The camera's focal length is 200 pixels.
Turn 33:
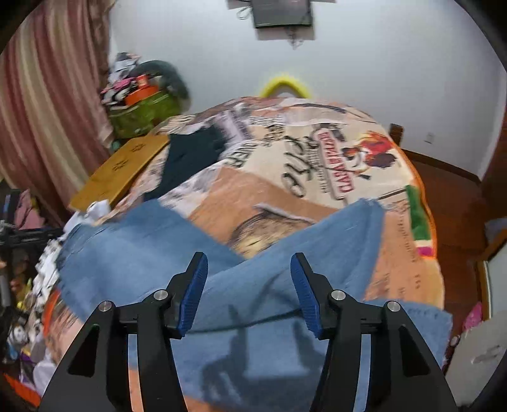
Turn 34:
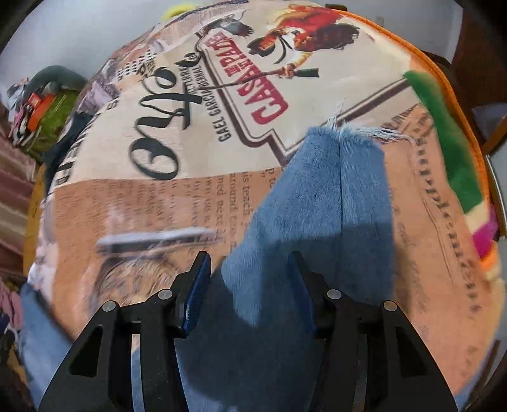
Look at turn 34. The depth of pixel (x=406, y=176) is 104 mm.
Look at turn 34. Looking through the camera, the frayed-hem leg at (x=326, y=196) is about 118 mm away.
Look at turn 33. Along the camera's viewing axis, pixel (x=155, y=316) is 60 mm out.
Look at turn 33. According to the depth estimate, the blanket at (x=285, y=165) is 432 mm from the camera.
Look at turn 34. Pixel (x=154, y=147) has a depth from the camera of 176 mm.
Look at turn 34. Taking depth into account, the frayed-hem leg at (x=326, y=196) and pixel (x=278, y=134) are 76 mm apart.
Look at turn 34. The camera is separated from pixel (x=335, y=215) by 114 mm.
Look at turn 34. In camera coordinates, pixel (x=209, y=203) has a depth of 162 mm.
